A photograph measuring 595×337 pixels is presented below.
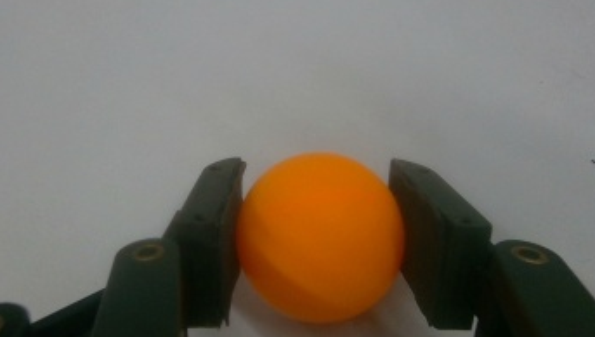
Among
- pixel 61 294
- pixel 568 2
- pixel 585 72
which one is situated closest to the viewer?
pixel 61 294

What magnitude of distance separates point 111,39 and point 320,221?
0.139 meters

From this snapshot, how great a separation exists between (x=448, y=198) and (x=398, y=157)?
57 millimetres

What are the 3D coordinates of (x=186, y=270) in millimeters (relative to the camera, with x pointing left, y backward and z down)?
(21, -69, 19)

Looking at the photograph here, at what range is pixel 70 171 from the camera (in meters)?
0.129

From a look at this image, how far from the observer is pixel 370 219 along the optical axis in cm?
7.7

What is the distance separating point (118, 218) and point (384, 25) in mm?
134

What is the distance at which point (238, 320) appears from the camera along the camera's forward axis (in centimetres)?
10.7

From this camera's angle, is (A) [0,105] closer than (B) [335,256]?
No

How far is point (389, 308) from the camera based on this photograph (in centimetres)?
11.0

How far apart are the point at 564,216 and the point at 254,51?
0.127 meters

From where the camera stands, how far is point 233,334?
105 mm

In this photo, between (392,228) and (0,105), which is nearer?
(392,228)

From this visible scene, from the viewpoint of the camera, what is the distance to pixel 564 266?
6.5cm

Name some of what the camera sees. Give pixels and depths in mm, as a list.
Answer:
- white table (87, 58): 155 mm

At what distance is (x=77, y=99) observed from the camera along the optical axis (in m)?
0.144

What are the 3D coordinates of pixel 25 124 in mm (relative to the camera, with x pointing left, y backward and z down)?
(104, -138, -17)

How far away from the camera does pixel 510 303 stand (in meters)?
0.060
